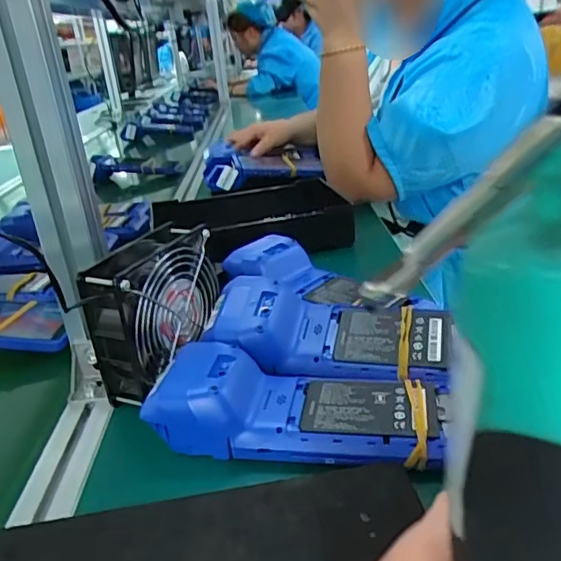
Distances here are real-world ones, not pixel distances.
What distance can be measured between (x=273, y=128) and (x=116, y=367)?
2.402ft

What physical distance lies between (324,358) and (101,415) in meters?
0.181

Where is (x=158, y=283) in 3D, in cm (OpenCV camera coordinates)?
(-9.2, 0.2, 42.5)

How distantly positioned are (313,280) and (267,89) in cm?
169.3

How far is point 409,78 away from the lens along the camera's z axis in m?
0.826

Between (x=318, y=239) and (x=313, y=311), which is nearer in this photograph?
(x=313, y=311)

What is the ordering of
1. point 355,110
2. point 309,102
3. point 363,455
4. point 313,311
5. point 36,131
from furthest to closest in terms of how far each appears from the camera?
point 309,102, point 355,110, point 313,311, point 36,131, point 363,455

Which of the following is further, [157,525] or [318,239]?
[318,239]

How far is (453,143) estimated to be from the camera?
79.0cm

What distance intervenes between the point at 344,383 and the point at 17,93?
0.310 metres

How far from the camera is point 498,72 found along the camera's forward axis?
0.768 metres

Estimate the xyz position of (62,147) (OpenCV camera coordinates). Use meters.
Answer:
(-0.163, -0.099, 0.419)

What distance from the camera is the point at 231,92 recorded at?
2.111 m

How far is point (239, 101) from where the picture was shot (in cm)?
198.7

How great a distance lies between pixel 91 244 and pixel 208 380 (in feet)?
0.520

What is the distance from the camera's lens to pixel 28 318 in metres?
0.551

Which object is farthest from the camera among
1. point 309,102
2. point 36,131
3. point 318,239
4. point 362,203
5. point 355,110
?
point 309,102

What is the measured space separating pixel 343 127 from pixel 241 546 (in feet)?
2.388

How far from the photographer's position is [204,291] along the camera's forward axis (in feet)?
1.566

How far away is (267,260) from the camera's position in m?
0.578

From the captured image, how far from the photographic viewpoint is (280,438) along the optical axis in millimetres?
369

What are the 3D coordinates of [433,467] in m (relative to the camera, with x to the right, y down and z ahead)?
(0.096, 0.116, 0.350)

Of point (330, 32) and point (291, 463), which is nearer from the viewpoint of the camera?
point (291, 463)
